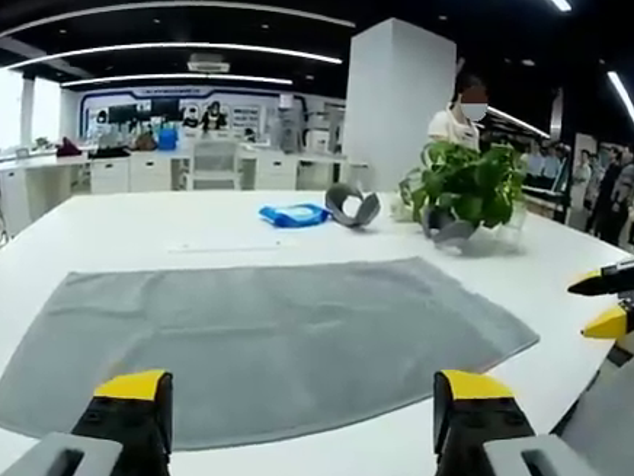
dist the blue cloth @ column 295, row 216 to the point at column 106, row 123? 6.01 meters
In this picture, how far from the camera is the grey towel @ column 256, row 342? 0.34 meters
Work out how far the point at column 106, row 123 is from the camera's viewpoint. 4.68 meters
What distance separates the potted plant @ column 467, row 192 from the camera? 0.74 meters
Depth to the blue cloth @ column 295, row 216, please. 0.81 meters
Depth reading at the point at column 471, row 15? 2.44 meters
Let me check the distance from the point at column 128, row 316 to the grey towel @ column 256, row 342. 0.18 meters
